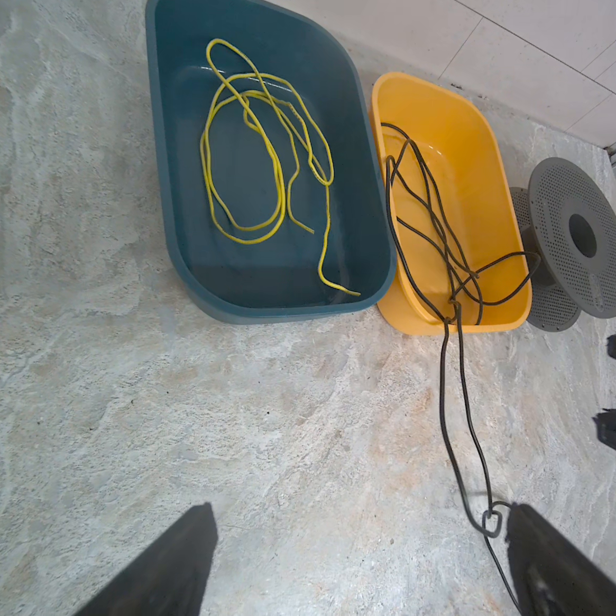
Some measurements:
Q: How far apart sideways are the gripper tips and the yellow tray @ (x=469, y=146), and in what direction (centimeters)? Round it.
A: right 14
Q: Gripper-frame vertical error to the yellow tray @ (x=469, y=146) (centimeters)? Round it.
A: up 7
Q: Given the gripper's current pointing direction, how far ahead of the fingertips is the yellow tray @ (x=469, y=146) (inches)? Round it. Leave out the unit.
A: 16
